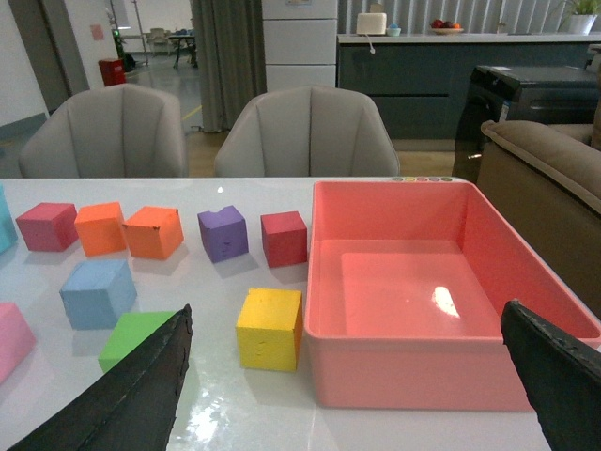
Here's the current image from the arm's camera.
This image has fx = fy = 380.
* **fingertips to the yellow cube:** 29.0 cm.
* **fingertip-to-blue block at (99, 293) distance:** 41.4 cm.
